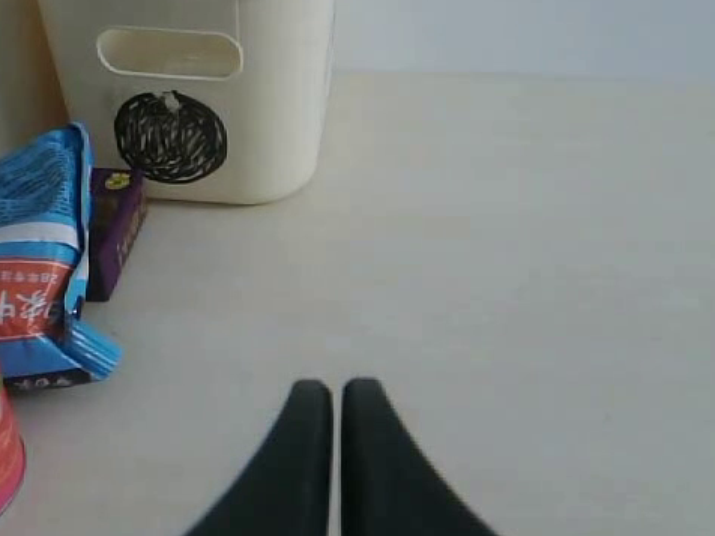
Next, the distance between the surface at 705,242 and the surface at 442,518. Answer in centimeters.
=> They're about 43.9 cm apart.
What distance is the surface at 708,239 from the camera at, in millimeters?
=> It's 468 mm away.
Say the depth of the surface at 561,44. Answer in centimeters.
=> I'd say 63.5 cm.
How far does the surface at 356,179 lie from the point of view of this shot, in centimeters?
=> Maybe 50.5 cm.
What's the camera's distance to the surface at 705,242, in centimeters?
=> Roughly 46.4 cm.
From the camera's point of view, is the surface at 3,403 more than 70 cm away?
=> nope
